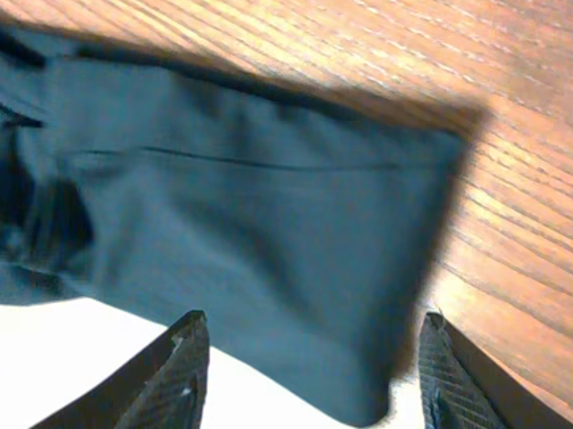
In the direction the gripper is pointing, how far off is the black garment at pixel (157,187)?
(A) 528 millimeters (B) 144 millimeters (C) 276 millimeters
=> B
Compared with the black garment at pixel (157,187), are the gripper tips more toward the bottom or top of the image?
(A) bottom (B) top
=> A
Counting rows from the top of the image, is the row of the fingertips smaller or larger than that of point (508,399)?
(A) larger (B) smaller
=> B
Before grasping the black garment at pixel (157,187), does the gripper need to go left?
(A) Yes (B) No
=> A
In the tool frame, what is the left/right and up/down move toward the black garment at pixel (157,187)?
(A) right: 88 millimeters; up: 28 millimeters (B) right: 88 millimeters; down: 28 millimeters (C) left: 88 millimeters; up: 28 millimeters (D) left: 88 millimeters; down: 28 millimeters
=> D
